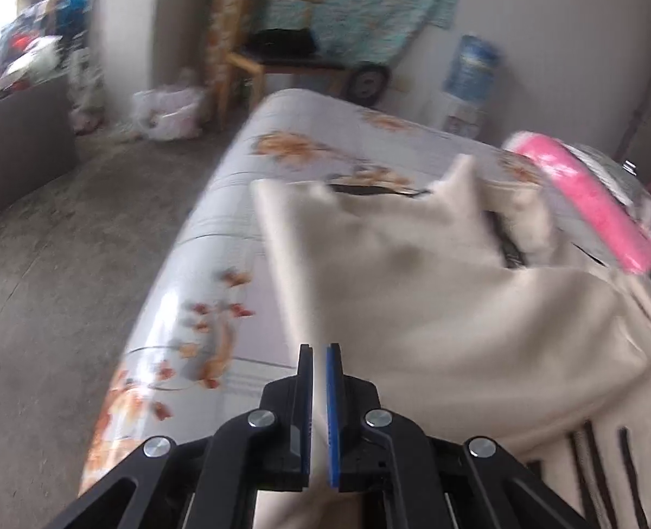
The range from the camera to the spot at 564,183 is 593 mm.
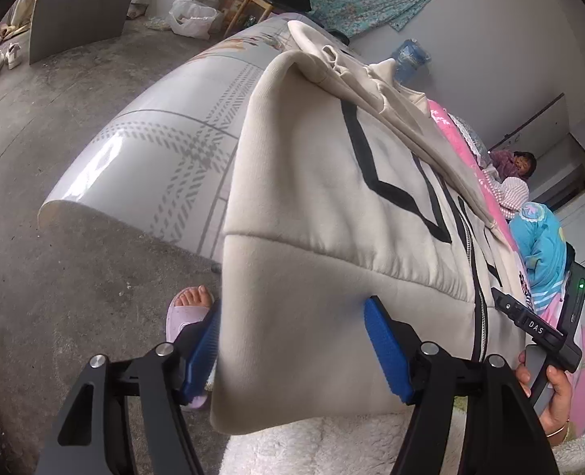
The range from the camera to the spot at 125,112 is 98 mm.
